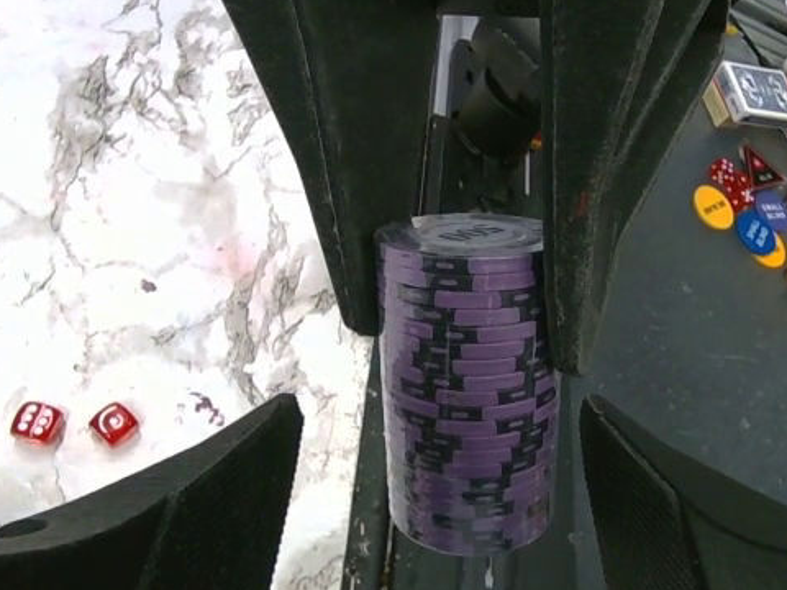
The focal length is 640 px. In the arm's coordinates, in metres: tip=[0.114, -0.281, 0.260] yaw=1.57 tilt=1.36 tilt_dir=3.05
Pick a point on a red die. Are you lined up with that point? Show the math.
Red die: at (38, 423)
Spot straight below the gripper: (438, 410)
Error right in the image ≈ -0.128 m
Error up in the image ≈ 0.050 m (measured parallel to the ground, though from here the point appears below the landing spot)
Image right, in the arm's axes = (cos(yaw), sin(yaw)) = (cos(1.57), sin(1.57)) = (0.001, 1.000)
Image up, in the arm's axes = (-sin(yaw), cos(yaw)) = (-1.000, 0.001)
Move = error right * image right + error up * image up = -0.128 * (0.001, 1.000) + 0.050 * (-1.000, 0.001) = (-0.050, -0.128) m
Target = tip + move = (0.114, -0.281) + (-0.050, -0.128) = (0.064, -0.409) m
Distance to move = sqrt((-0.050)^2 + (-0.128)^2) = 0.137 m
Lined up (within 0.02 m)? 0.137 >= 0.02, so no
